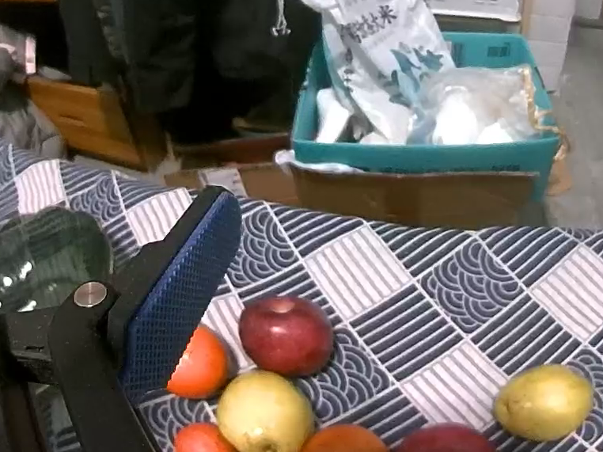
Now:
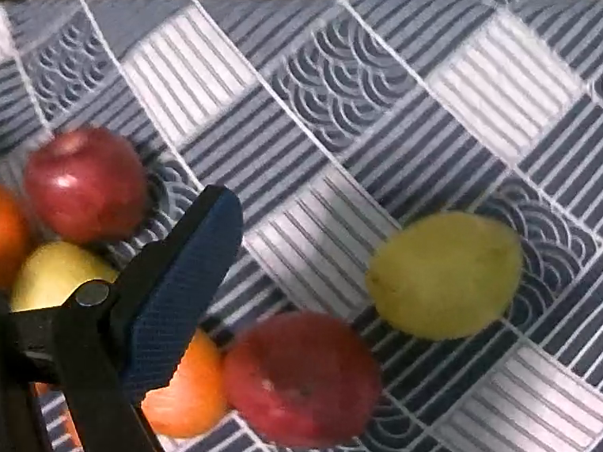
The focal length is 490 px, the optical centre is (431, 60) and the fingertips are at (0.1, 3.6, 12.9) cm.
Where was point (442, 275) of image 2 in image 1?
[543, 395]
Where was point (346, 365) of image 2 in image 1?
[483, 450]
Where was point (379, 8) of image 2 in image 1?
[499, 241]
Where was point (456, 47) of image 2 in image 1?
[550, 267]
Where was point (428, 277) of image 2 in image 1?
[533, 396]
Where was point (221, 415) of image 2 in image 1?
out of view
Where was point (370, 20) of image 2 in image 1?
[493, 249]
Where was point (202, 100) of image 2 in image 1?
[370, 291]
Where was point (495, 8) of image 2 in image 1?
[576, 242]
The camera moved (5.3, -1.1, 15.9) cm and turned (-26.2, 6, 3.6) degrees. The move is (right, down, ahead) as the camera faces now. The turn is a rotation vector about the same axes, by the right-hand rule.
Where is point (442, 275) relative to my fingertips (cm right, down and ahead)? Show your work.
Same point in image 1: (543, 395)
Lens distortion: too large to triangulate
Depth by eye: about 19.5 cm
Right of the camera: about 0.5 cm
Down from the camera: about 9.2 cm
Offset = (right, down, depth) - fingertips = (0.5, 9.2, 19.5) - (0.1, 3.6, 12.9) = (0.4, 5.6, 6.6) cm
Would closing now pinch that exact spot? no
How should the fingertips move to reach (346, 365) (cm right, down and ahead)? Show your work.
Same point in image 1: (483, 450)
Lens distortion: too large to triangulate
Depth by eye: about 17.8 cm
Right of the camera: about -3.6 cm
Down from the camera: about 13.1 cm
Offset = (right, down, depth) - fingertips = (-3.6, 13.1, 17.8) - (0.1, 3.6, 12.9) = (-3.7, 9.5, 4.9) cm
Would closing now pinch that exact spot? no
